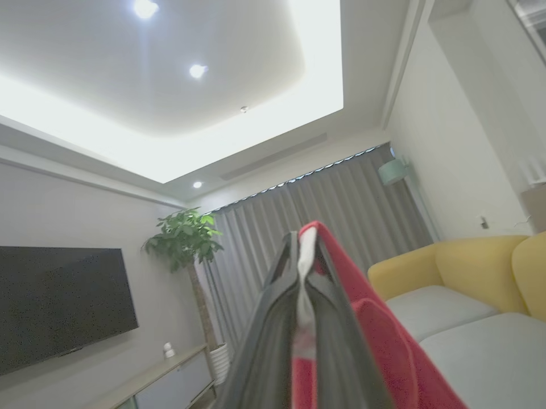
**Question:** What's the spatial distance between the spot at [158, 358] and the spot at [120, 101]? (Unit: m) Tell me briefly.
**Answer:** Roughly 2.29 meters in a straight line.

**Question:** Report the depth value at the spot at [185, 297]. (Unit: m) Answer in a sentence.
**Answer:** The camera is 3.35 meters from the spot at [185, 297].

**Question:** The spot at [120, 101] — depth? (Unit: m) Tell me briefly.
**Answer:** 2.31 meters, roughly.

**Question:** Between the spot at [15, 67] and the spot at [185, 297], how far is it? (Unit: m) Answer in a sentence.
**Answer:** It comes to 2.56 meters.

**Question:** Farther one, the spot at [389, 212] or the spot at [396, 286]? Answer in a sentence.
**Answer:** I think the spot at [389, 212].

